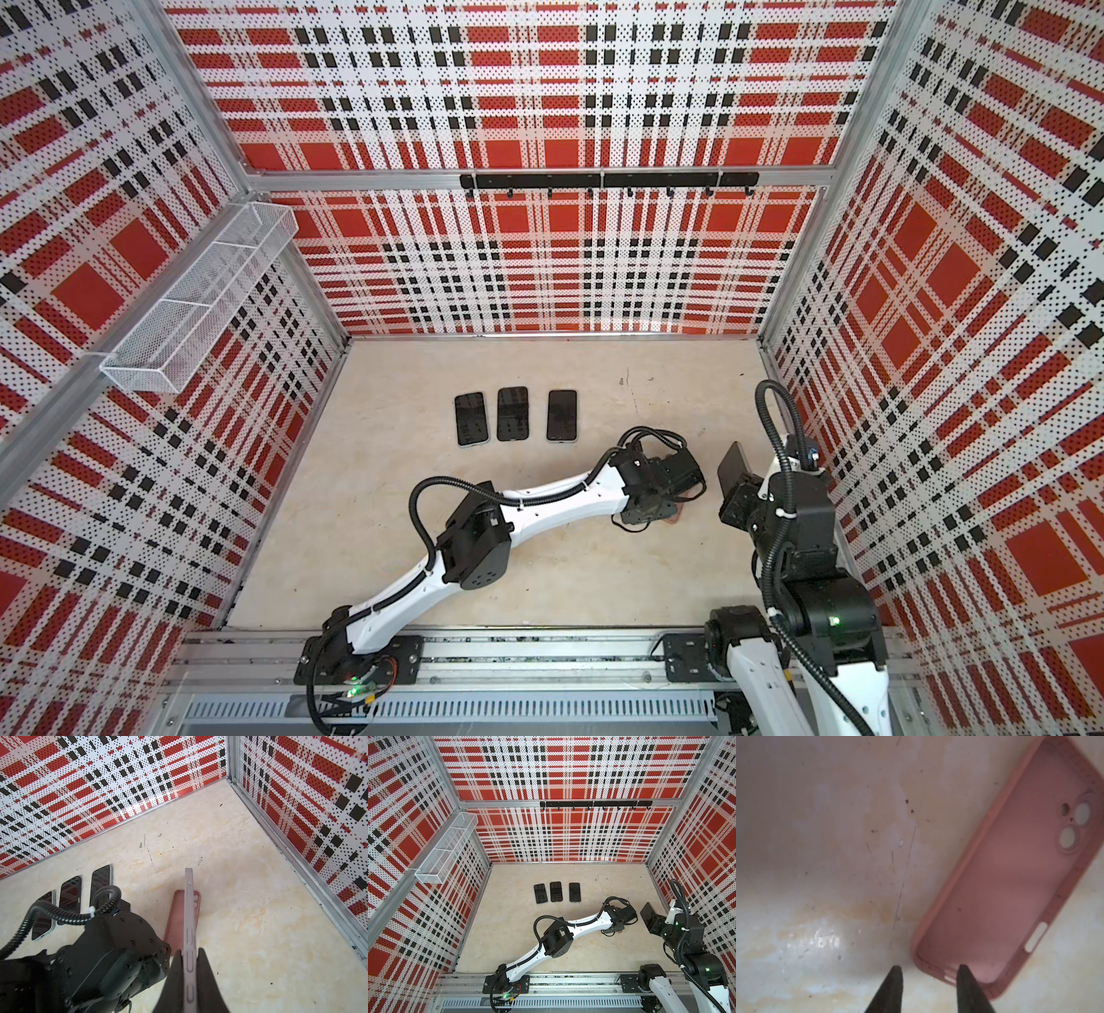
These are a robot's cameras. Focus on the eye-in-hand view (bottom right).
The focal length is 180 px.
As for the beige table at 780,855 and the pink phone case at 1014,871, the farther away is the pink phone case.
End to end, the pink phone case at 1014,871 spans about 6.2 in.
